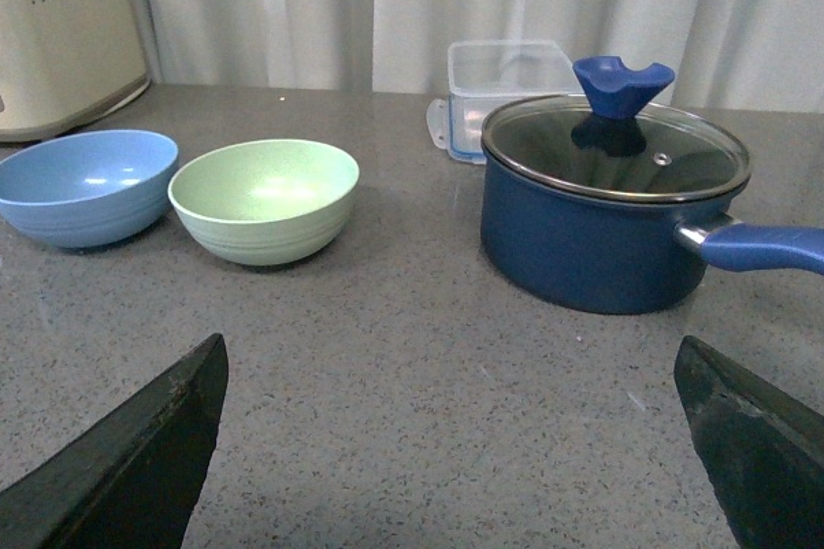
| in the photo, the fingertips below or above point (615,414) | above |
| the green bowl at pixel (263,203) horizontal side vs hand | left |
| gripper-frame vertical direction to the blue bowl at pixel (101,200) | down |
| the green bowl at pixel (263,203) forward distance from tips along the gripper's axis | 0.317 m |
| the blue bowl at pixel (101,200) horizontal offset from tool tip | left: 0.209 m |
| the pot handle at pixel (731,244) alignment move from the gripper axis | right: 0.163 m and down: 0.076 m |
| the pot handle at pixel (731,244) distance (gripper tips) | 0.241 m |
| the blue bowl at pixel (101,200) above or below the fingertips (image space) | above |
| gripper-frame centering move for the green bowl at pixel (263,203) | left: 0.117 m and down: 0.136 m |
